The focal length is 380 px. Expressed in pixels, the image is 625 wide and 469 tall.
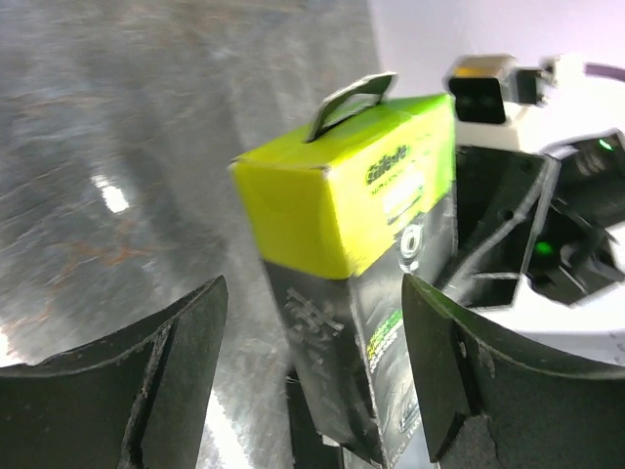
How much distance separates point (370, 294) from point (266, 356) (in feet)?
0.647

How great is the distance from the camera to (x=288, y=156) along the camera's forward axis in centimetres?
14.2

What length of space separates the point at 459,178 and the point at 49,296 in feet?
0.841

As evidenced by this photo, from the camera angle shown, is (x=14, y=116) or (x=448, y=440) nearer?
(x=448, y=440)

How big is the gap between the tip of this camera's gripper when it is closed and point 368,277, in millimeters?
24

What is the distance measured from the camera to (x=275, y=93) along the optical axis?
37.6cm

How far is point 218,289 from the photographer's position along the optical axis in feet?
0.449

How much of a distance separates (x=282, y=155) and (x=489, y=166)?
0.173 metres

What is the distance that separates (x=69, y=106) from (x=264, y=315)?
0.687 feet

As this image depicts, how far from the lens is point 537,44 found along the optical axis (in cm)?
62.8

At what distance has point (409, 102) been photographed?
0.574 ft

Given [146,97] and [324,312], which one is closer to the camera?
[324,312]

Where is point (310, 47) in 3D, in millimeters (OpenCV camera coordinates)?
(-9, -222, 448)

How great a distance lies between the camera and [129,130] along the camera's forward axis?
8.96 inches

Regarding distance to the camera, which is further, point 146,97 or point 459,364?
point 146,97

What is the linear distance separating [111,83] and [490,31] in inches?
25.44

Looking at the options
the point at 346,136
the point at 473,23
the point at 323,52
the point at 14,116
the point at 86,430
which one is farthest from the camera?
the point at 473,23

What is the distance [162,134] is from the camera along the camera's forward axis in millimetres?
249

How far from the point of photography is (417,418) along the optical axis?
22.9 centimetres

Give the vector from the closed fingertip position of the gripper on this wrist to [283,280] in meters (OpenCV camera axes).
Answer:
(-0.013, 0.001, 0.018)

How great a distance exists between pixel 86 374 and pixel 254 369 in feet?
0.890

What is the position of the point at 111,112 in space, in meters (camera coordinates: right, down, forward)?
(-0.118, -0.071, 0.218)

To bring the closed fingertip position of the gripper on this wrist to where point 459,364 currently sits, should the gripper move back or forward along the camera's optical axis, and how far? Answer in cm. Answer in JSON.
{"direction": "back", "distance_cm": 6.2}

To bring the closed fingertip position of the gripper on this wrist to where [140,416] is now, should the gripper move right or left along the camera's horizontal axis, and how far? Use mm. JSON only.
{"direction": "left", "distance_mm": 34}

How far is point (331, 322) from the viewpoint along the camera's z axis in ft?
0.541

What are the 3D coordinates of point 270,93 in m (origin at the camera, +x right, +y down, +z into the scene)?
(-0.045, -0.137, 0.367)

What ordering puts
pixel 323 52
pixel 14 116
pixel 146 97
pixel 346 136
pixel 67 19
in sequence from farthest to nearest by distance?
pixel 323 52
pixel 146 97
pixel 67 19
pixel 14 116
pixel 346 136
